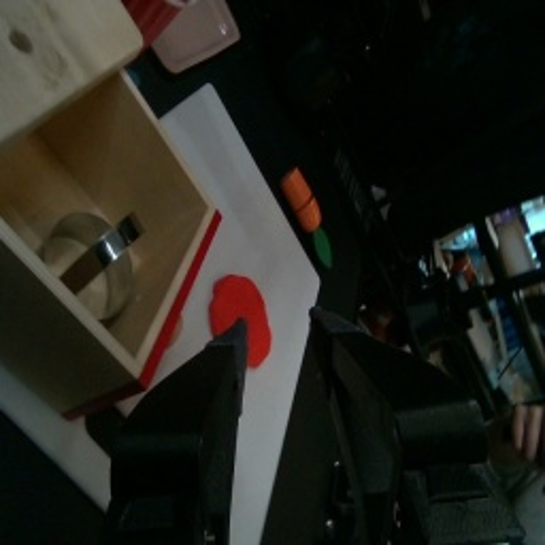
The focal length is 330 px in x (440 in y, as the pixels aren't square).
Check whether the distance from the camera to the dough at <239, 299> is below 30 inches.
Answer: yes
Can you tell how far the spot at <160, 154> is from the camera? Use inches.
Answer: 9.0
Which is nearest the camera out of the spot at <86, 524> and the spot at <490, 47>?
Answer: spot at <86, 524>
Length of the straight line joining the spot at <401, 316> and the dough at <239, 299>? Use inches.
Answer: 23.2
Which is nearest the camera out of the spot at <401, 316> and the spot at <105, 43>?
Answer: spot at <105, 43>
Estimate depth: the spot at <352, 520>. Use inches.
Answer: 15.6
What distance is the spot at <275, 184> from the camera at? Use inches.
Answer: 20.7
